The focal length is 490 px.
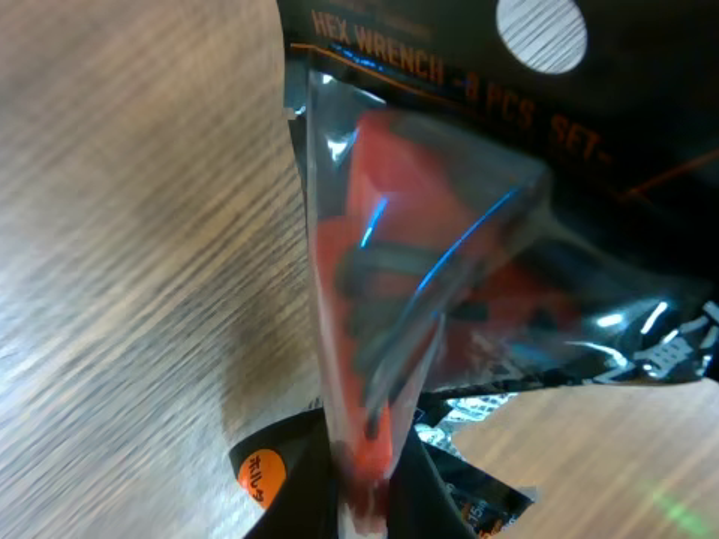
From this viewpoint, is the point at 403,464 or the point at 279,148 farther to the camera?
the point at 279,148

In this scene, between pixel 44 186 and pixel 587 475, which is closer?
pixel 44 186

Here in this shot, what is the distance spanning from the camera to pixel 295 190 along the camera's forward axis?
123mm

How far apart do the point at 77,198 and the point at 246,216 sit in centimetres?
3.7

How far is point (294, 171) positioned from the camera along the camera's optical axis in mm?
122

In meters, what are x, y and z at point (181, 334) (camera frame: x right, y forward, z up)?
(-0.045, 0.122, -0.016)

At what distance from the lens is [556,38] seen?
0.457 feet

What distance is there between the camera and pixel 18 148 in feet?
0.327

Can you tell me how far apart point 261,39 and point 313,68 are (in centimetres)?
1.3

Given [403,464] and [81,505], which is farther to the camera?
[81,505]

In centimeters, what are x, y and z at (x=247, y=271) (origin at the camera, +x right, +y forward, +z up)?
(-2.8, 12.4, -0.1)

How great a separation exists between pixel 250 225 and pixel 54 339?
5.2 centimetres

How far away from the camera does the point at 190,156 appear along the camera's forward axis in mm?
112

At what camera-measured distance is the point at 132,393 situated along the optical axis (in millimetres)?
122

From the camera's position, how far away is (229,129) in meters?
0.113

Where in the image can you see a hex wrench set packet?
(409, 285)

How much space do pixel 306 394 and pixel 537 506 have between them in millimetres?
120

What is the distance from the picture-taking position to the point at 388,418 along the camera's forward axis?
0.082m
